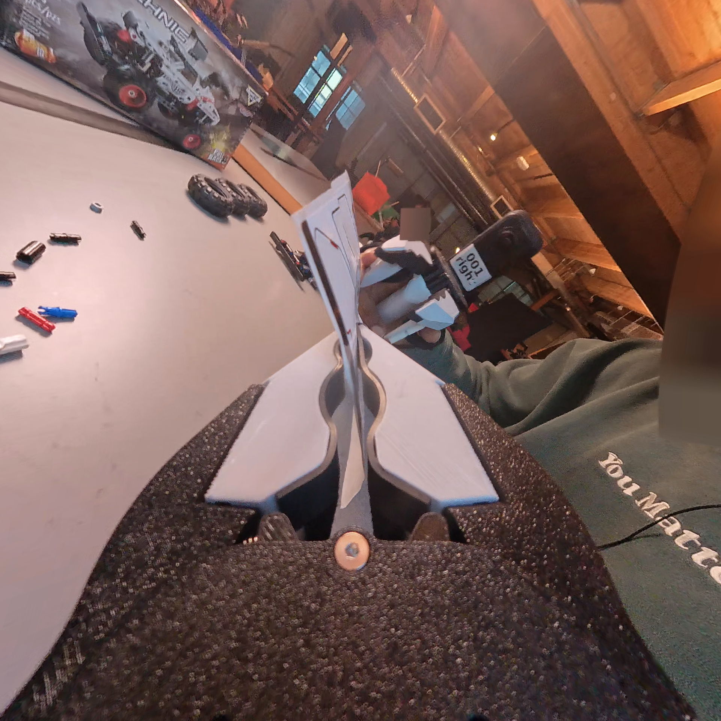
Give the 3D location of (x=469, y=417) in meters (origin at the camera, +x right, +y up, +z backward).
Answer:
(0.031, -0.016, -0.085)

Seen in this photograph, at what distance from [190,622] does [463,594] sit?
0.041 meters

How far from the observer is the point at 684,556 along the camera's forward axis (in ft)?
0.677

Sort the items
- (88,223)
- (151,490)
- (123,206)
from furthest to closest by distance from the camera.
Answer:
(123,206) → (88,223) → (151,490)

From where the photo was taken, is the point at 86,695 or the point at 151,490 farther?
the point at 151,490

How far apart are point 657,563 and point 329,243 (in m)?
0.305

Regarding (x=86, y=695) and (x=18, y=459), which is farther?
(x=18, y=459)

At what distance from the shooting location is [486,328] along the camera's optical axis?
1.357 metres

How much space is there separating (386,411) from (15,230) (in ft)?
0.827

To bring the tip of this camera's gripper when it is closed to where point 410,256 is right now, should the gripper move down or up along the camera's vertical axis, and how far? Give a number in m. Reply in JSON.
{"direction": "up", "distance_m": 0.064}

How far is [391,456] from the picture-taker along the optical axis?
0.243 feet

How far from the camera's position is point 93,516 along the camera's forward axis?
0.124 meters

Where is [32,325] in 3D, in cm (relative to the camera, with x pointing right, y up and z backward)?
(-16.7, 1.8, -15.4)

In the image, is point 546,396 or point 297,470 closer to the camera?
point 297,470

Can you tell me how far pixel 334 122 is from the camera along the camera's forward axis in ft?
9.466

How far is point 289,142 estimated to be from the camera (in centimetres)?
418.1

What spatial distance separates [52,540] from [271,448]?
10.9 centimetres

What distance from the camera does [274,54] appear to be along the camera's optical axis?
3592 mm

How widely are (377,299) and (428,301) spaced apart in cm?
10.8

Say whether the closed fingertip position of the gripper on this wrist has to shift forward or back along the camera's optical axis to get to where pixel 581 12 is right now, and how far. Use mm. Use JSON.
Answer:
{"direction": "forward", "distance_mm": 2535}

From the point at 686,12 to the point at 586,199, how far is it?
1.530m

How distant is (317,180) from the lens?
123.2 centimetres

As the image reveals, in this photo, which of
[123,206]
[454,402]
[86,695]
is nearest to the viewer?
[86,695]

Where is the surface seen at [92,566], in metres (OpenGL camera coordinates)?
(-0.102, -0.079, -0.116)

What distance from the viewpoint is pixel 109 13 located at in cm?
31.6

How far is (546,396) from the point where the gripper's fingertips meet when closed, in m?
0.345

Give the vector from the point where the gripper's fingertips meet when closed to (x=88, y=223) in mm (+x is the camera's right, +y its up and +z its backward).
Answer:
(-204, 88, -74)
